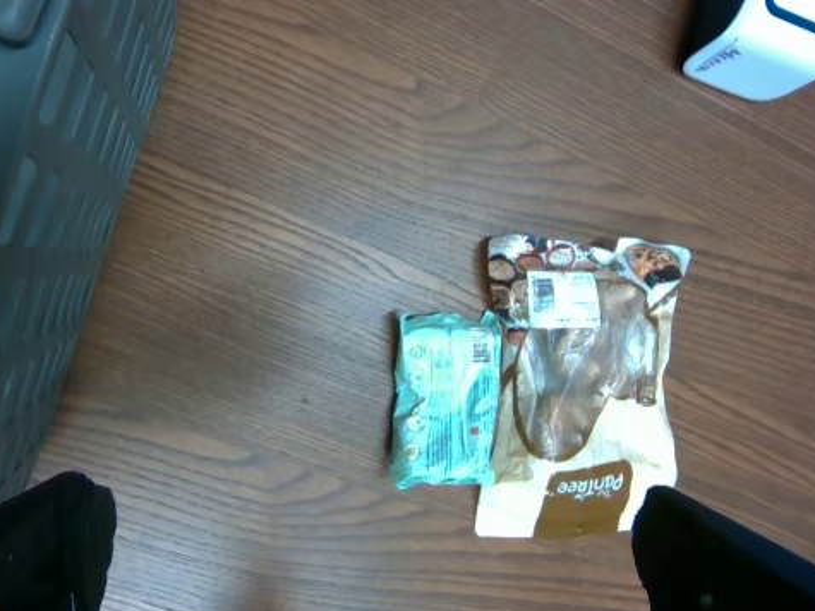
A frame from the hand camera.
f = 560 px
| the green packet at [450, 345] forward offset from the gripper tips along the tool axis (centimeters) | 26 |
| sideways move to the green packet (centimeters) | 5 to the right |
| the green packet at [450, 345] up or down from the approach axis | down |
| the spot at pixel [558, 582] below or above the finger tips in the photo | below |
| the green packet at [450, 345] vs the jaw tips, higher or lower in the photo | higher |
